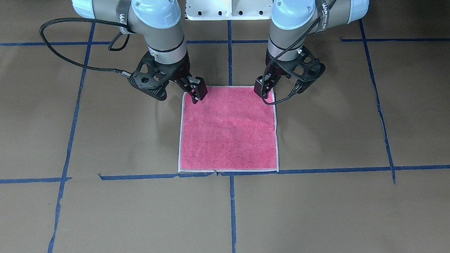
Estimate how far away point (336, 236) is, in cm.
78.5
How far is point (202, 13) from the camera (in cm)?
100.9
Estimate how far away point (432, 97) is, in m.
0.947
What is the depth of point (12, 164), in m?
0.817
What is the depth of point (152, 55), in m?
0.687
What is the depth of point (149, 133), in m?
0.872
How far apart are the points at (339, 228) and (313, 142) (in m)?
0.220
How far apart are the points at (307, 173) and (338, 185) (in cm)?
7.9
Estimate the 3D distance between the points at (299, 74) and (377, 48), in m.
0.394
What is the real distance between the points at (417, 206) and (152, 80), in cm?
66.6
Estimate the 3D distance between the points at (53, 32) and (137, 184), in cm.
53.2
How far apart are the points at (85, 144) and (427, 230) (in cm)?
84.1
